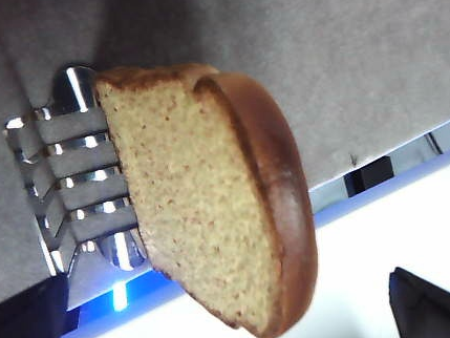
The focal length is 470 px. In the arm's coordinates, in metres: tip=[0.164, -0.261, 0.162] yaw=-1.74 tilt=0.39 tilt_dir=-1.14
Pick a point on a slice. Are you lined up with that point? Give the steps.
Slice: pixel (202, 193)
Spot straight below the gripper: (166, 221)
Gap right in the image: about 0.006 m
Gap up in the image: about 0.018 m
Image right, in the arm's axes = (cos(yaw), sin(yaw)) = (cos(-1.74), sin(-1.74)) = (-0.168, -0.986)
Image up, in the arm's axes = (-sin(yaw), cos(yaw)) = (0.986, -0.168)
Move = gap right * image right + gap up * image up = 0.006 * (-0.168, -0.986) + 0.018 * (0.986, -0.168) = (0.017, -0.009) m
New position = tip + move = (0.164, -0.261) + (0.017, -0.009) = (0.181, -0.270) m
Length of the move = sqrt(0.017^2 + (-0.009)^2) = 0.019 m
Lined up (within 0.02 m)? 0.019 < 0.02, so yes
